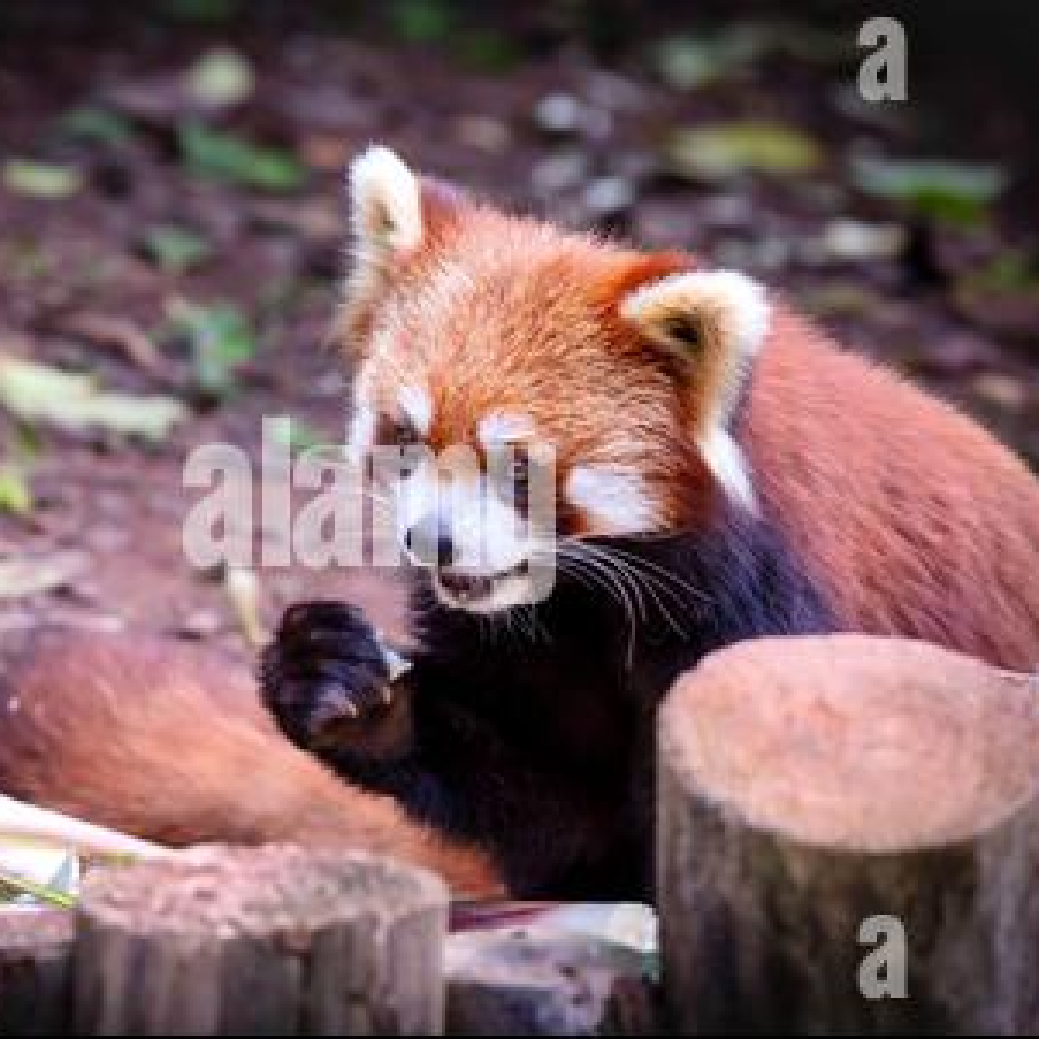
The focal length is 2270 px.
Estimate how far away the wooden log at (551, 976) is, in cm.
313.9
